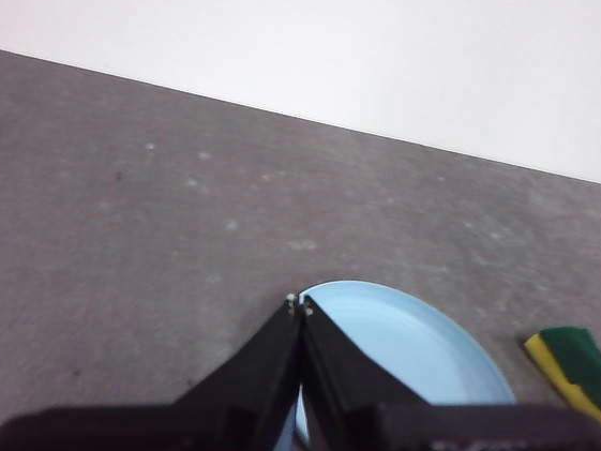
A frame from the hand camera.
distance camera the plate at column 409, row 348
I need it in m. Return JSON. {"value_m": 0.437}
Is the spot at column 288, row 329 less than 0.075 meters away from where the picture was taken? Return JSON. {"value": false}
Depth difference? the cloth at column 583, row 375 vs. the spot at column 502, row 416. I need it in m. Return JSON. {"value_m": 0.396}
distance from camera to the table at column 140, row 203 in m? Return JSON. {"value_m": 0.484}
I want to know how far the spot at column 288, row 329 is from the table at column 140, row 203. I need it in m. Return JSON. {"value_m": 0.409}
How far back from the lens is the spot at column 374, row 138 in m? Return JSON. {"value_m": 0.851}
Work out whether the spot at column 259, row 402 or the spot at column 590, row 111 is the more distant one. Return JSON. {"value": "spot at column 590, row 111"}
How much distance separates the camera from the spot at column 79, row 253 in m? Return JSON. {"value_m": 0.403}
